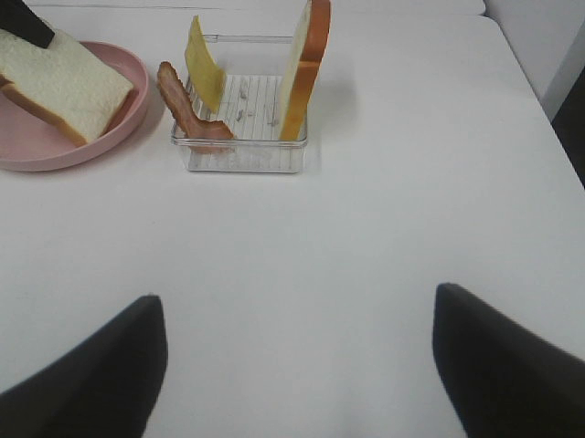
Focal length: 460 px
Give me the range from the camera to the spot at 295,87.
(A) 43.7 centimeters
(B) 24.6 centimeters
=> A
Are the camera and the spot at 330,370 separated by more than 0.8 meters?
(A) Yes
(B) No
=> B
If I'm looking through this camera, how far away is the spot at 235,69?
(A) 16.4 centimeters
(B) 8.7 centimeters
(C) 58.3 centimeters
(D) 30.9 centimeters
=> C
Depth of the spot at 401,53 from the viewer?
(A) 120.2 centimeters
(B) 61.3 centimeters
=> B
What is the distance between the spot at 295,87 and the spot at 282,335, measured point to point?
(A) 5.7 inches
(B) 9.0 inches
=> B
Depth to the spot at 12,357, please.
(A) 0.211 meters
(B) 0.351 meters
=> B
